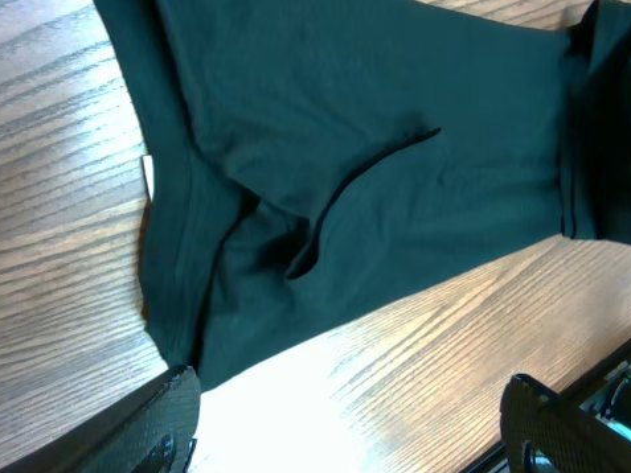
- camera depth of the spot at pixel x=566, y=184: 377 mm
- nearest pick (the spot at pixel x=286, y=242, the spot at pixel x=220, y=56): the spot at pixel x=220, y=56
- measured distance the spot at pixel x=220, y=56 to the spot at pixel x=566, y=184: 320 mm
